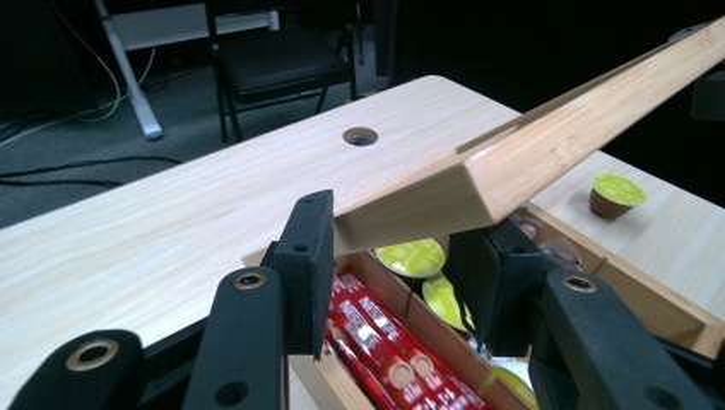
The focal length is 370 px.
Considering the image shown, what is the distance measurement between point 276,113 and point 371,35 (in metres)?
1.061

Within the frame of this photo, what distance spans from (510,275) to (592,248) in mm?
260

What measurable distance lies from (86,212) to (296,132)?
26.7 cm

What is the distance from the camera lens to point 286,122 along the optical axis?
173.0cm

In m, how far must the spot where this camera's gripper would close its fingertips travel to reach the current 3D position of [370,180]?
0.344

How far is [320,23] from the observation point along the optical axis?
2461 millimetres

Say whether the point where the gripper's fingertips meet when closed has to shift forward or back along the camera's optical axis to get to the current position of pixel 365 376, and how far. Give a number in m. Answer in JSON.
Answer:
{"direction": "forward", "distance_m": 0.119}

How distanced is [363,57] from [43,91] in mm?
1495

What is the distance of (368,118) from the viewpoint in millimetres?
562

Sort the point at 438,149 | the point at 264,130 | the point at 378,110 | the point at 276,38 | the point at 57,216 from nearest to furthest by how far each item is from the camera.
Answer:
1. the point at 57,216
2. the point at 438,149
3. the point at 378,110
4. the point at 276,38
5. the point at 264,130

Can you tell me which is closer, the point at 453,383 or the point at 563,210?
the point at 453,383

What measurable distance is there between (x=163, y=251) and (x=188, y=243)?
0.079 feet

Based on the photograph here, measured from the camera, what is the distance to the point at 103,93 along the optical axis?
1772 mm

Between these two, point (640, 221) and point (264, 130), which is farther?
point (264, 130)

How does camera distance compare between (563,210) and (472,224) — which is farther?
(563,210)

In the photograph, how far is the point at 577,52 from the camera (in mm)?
981

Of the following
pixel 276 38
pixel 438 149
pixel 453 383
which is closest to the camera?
pixel 453 383

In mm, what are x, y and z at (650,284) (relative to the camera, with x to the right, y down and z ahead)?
(206, 57, 264)

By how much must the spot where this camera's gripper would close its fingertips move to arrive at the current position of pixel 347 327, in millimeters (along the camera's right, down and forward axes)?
(-19, 75, 138)

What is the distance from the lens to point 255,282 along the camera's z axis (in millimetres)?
70

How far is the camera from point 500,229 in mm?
83

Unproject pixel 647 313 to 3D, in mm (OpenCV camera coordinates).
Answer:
(209, 80, 270)

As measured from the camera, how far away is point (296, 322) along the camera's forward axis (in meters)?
0.078

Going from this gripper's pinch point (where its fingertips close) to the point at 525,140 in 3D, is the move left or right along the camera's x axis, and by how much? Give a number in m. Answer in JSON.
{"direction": "right", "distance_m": 0.023}

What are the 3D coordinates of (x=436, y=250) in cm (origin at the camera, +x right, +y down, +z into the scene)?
(5.7, 3.4, 28.3)

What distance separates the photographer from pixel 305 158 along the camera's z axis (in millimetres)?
484

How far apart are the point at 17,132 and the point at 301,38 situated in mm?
1304
